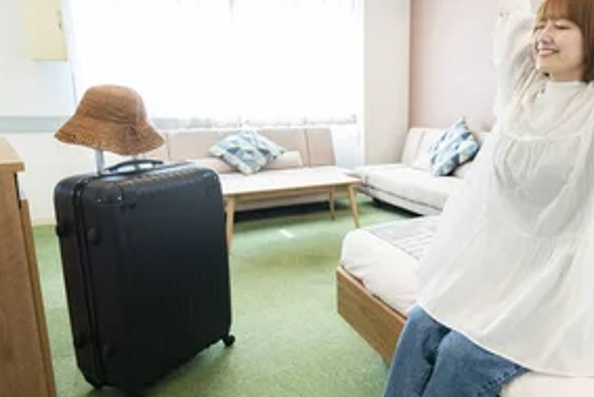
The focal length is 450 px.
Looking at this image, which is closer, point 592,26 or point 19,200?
point 592,26

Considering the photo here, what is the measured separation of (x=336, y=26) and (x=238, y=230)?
7.52ft

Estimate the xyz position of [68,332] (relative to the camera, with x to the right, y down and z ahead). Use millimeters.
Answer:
(-970, 598, 2240)

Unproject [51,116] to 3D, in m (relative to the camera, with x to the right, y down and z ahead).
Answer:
(-1.85, -0.65, 4.00)

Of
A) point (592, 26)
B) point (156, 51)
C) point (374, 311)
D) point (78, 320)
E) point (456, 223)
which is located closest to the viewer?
point (592, 26)

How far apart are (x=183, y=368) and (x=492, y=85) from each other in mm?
3157

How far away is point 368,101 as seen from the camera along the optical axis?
4696 millimetres

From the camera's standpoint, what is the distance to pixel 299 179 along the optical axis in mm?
3545

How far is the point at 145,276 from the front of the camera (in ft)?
5.31

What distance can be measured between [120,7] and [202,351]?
3122 mm

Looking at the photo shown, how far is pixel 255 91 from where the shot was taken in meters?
4.39

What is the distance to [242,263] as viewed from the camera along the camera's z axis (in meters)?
3.04

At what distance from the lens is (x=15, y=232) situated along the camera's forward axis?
149cm

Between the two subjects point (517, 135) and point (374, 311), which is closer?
point (517, 135)

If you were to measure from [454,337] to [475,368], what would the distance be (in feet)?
0.31

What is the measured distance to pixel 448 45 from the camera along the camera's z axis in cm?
412

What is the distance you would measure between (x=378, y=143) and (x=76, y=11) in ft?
9.48

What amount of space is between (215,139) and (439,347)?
3384 millimetres

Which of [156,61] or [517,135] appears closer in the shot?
[517,135]

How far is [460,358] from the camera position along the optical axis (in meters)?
0.93

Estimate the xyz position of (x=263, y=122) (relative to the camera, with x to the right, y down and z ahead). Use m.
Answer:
(-0.25, -0.73, 4.46)

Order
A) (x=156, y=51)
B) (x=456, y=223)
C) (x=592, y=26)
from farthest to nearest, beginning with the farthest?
(x=156, y=51) → (x=456, y=223) → (x=592, y=26)

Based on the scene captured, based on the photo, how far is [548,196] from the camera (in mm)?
921
